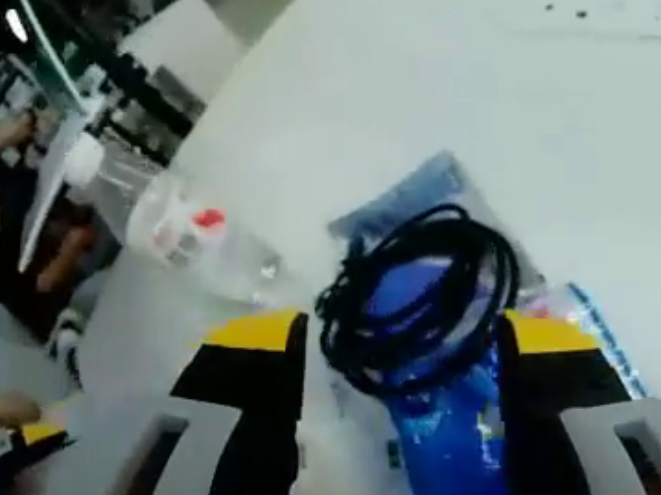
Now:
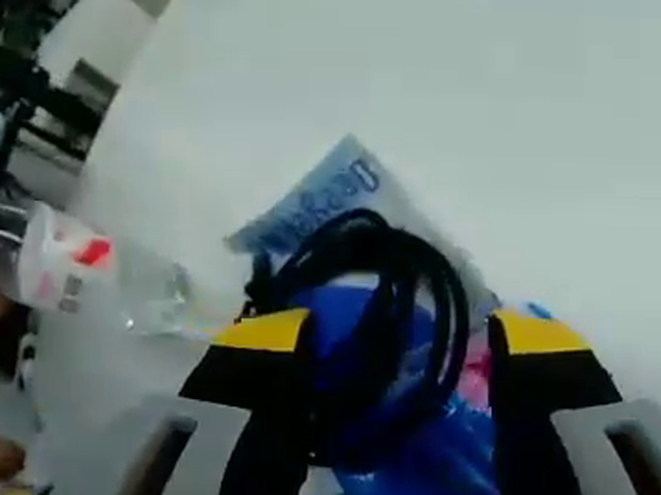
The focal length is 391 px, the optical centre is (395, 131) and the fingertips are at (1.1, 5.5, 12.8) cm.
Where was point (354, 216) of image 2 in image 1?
[440, 209]
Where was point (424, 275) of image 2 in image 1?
[490, 256]
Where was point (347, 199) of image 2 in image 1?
[437, 197]
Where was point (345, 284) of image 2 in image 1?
[431, 259]
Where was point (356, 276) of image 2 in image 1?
[440, 253]
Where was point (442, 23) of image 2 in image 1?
[521, 69]
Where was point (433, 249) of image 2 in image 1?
[500, 237]
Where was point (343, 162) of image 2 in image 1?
[437, 169]
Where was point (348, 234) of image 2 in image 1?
[432, 225]
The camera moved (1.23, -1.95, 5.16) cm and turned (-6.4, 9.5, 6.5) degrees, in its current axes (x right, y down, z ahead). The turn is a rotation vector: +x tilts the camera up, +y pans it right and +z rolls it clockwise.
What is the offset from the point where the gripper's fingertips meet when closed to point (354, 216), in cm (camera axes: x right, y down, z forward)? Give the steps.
Same point in image 1: (440, 209)
Lens distortion: small
With the camera's turn undone = (440, 209) rotated by (6.4, -9.5, -6.5) degrees = (381, 162)
Disparity in y = 162 - 216 = -54 px
Pixels from centre = 162 - 131 = 31 px
Depth = (focal length * move down - pixels from centre * move ahead) / disparity = (391 * (-1.95) - 31 * 5.16) / (-54) = (-762.45 - 159.96) / (-54) = -922.41 / (-54) = 17.1 cm
Right of the camera = (x - centre x) * depth / focal length = (354 - 395) * 17.1 / 391 = -1.8 cm
Down from the camera = (y - centre y) * depth / focal length = (216 - 131) * 17.1 / 391 = 3.7 cm
Offset = (right, down, depth) - fingertips = (-1.8, 3.7, 17.1) - (1.1, 5.5, 12.8) = (-2.9, -1.8, 4.3) cm
Would the fingertips close on that exact spot? no
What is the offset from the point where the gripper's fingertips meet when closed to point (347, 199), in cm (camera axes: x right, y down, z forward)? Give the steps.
Same point in image 1: (437, 197)
Lens distortion: small
With the camera's turn undone = (437, 197) rotated by (6.4, -9.5, -6.5) degrees = (377, 151)
Disparity in y = 151 - 199 = -48 px
Pixels from centre = 151 - 131 = 20 px
Depth = (focal length * move down - pixels from centre * move ahead) / disparity = (391 * (-1.95) - 20 * 5.16) / (-48) = (-762.45 - 103.2) / (-48) = -865.65 / (-48) = 18.0 cm
Right of the camera = (x - centre x) * depth / focal length = (347 - 395) * 18.0 / 391 = -2.2 cm
Down from the camera = (y - centre y) * depth / focal length = (199 - 131) * 18.0 / 391 = 3.1 cm
Offset = (right, down, depth) - fingertips = (-2.2, 3.1, 18.0) - (1.1, 5.5, 12.8) = (-3.3, -2.4, 5.2) cm
Would the fingertips close on that exact spot? no
